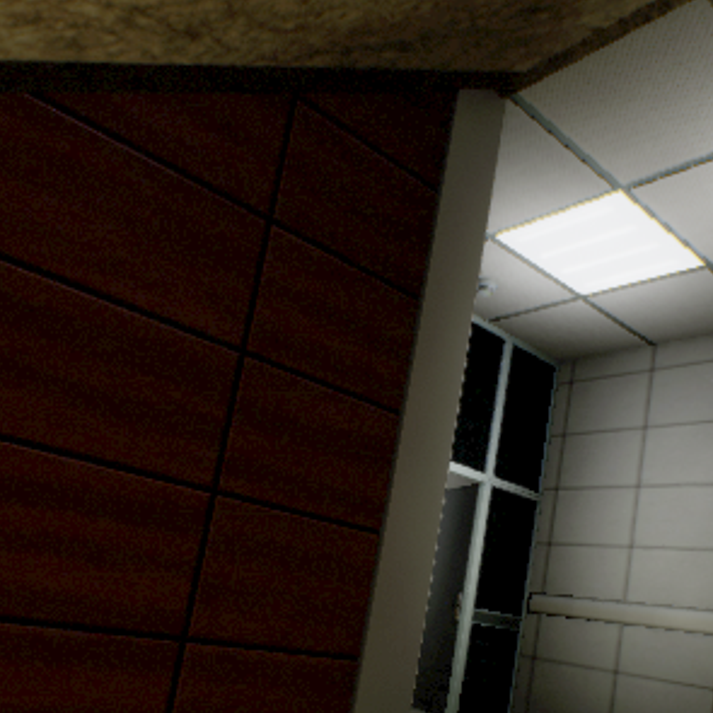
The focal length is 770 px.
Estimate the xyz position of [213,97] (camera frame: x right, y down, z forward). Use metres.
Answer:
(-0.47, -0.85, 2.92)

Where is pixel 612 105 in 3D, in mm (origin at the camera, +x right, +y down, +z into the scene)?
(1225, -1149, 3821)

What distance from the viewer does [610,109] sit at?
3854mm

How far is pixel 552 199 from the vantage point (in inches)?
183

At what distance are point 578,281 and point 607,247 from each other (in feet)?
1.73

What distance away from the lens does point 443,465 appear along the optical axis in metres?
3.26

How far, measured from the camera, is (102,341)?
2.53m

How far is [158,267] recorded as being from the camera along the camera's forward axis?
268cm

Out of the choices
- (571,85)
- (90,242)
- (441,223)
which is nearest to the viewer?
(90,242)

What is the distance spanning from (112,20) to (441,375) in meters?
1.73

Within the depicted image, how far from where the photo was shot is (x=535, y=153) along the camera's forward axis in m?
4.29

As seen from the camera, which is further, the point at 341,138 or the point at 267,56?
the point at 341,138

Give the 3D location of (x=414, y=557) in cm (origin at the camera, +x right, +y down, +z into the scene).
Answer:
(24, 83, 309)

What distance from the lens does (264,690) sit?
2.62 m

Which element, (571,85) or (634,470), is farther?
(634,470)

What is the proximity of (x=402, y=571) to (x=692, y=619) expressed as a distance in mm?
3127

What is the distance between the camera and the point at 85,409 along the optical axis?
2455 mm

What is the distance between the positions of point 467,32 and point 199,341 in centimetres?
144

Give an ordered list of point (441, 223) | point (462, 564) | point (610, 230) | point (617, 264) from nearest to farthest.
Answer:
point (441, 223)
point (610, 230)
point (617, 264)
point (462, 564)

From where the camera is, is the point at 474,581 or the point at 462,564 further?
the point at 462,564

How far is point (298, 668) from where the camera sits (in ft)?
8.91

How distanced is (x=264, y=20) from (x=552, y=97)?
1.88 m

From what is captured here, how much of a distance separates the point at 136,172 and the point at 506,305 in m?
3.90
